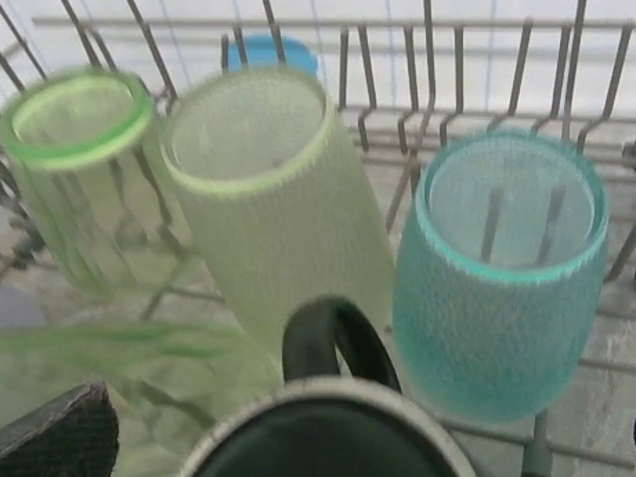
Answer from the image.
Prompt: Pick the farther one: pixel 122,64 or pixel 209,98.
Response: Pixel 122,64 is the more distant one.

Prompt: Between pixel 429,190 and pixel 209,98, what's the distance?
Response: My estimate is 8.5 cm.

Prompt: In this picture, how far from the camera is pixel 615,108?
Response: About 39.6 cm from the camera.

Prompt: What's the distance from my viewpoint to pixel 429,190?
Response: I'd say 15.8 cm.

